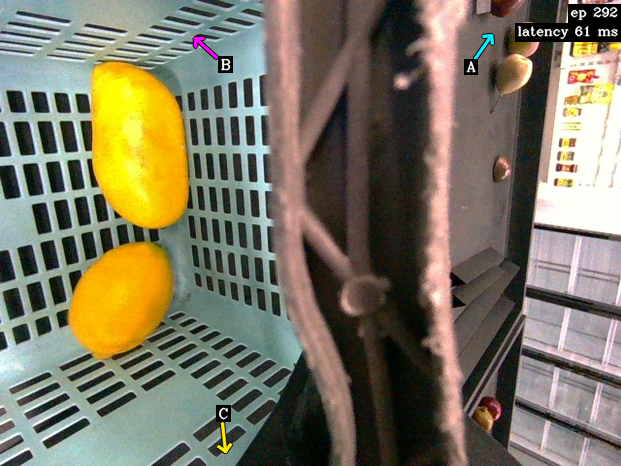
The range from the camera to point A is 88 cm.
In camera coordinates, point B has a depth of 25 cm.
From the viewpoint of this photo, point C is 23 cm away.
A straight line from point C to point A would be 99 cm long.
